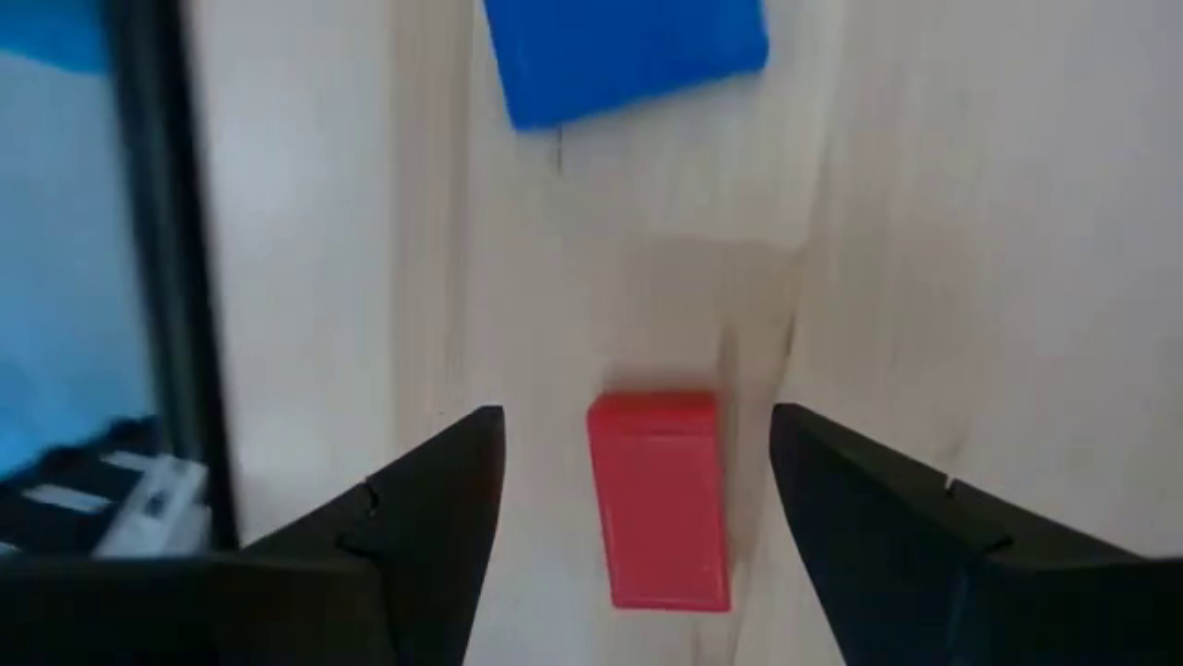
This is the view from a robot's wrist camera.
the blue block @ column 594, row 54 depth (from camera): 14.1 cm
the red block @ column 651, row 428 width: 3.3 cm
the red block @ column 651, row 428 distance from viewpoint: 15.5 cm
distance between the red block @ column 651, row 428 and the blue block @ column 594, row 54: 9.3 cm
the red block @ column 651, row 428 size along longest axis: 6.0 cm
